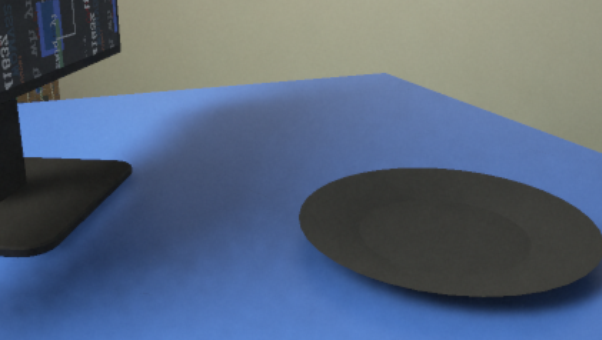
viewer distance to the plate at (x=452, y=232) - 22.2 inches
direct distance pixel (x=522, y=156)–the plate at (x=452, y=232) - 10.2 inches
distance between pixel (x=499, y=323) and pixel (x=47, y=159) - 20.9 inches
pixel (x=47, y=159) to pixel (x=452, y=299) depth separation - 10.2 inches
straight-line distance pixel (x=296, y=149) to pixel (x=452, y=299) - 14.4 inches
pixel (x=499, y=323) depth - 17.3 inches
nearer item, pixel (x=296, y=149) vs pixel (x=6, y=197) - pixel (x=6, y=197)
depth reading for pixel (x=87, y=62) - 29.8 inches
